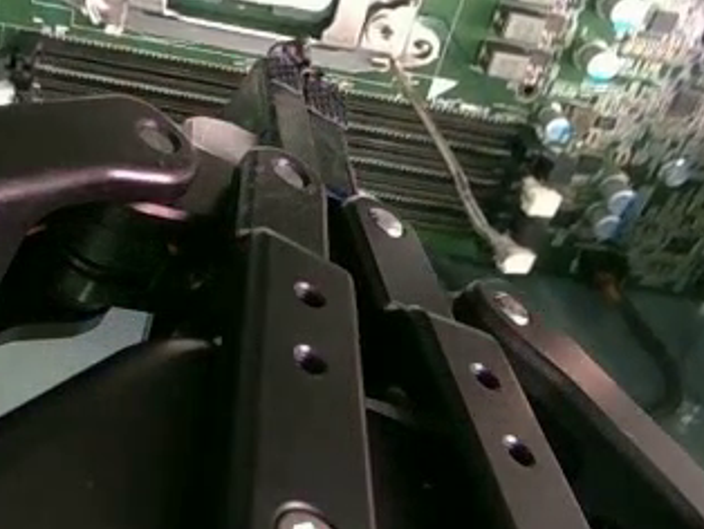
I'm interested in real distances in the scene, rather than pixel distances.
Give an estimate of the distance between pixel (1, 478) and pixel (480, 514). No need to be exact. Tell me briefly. I'd say 4 cm.
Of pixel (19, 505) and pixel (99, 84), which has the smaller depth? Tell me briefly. That would be pixel (19, 505).
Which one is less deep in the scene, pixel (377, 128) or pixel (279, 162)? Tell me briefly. Should be pixel (279, 162).
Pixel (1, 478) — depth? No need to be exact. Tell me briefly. Estimated at 7 cm.
